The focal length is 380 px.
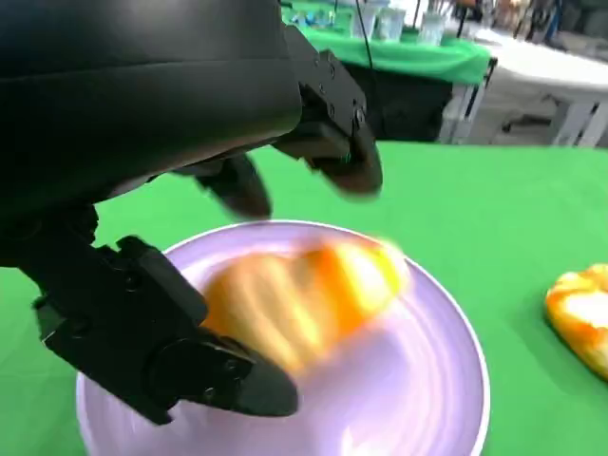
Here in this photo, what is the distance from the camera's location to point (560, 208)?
15.90 inches

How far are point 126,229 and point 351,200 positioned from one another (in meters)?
0.20

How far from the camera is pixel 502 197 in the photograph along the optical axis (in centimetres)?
41.3

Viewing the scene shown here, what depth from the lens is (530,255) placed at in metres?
0.32

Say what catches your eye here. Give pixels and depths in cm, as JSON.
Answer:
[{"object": "round bread", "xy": [585, 317], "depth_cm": 22.3}, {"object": "plate", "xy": [436, 379], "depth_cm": 19.7}]

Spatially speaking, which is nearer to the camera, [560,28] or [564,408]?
[564,408]

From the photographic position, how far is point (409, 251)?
0.31 meters

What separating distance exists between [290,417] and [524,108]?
358.2 centimetres

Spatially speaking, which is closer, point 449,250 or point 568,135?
point 449,250

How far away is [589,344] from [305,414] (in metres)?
0.17

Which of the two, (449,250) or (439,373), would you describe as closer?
(439,373)

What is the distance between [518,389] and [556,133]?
1.06 m

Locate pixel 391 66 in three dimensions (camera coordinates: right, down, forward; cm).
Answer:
(16.5, -32.5, 74.2)

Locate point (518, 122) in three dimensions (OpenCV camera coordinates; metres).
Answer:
(1.621, -0.837, 2.877)

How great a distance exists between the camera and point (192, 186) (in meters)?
0.36

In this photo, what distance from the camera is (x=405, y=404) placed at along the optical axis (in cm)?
18.8

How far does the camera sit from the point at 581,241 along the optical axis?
347 millimetres

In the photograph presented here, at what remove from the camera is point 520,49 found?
1.15 m
